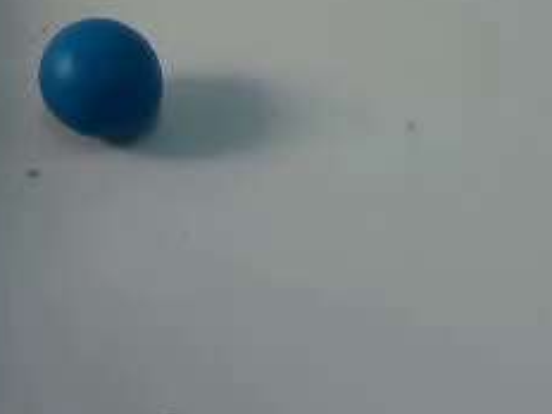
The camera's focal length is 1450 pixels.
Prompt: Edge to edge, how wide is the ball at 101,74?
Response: 4.2 cm

